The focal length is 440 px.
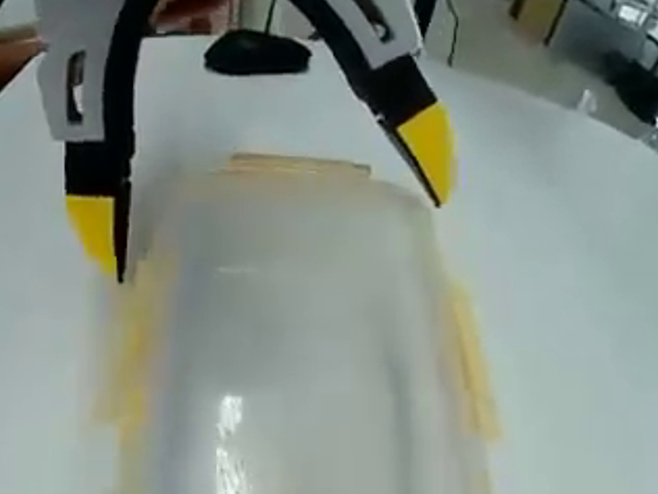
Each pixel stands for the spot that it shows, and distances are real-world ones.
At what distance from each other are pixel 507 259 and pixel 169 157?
24.5 centimetres

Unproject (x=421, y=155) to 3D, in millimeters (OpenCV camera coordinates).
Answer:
(37, -37, 170)

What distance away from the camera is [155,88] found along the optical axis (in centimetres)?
36.7

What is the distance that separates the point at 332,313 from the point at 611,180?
409 mm

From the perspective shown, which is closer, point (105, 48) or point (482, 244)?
point (105, 48)

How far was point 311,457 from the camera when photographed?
0.542 feet

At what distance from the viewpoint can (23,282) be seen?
0.681 feet

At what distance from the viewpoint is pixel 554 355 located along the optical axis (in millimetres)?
242

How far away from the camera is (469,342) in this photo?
233 millimetres

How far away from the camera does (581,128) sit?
519mm

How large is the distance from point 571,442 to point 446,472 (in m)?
0.088

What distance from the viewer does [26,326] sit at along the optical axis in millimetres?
190

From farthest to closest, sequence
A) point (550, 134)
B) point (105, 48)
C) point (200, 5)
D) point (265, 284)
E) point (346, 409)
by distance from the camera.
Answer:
point (550, 134) > point (265, 284) > point (346, 409) > point (200, 5) > point (105, 48)

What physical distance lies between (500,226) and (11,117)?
17.02 inches

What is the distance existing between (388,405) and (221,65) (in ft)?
1.147

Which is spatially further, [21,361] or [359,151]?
[359,151]

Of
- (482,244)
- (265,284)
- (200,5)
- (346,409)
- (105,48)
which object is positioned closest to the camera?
(105,48)

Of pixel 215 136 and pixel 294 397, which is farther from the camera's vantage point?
pixel 215 136

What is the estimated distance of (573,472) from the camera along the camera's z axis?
0.191m

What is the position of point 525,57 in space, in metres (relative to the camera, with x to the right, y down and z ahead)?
(1.572, -1.614, 3.074)

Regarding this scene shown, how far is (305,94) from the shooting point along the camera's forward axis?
39.0cm

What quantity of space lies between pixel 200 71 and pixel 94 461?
36.5cm

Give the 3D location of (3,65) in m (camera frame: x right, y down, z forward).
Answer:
(-0.508, -0.344, 0.536)
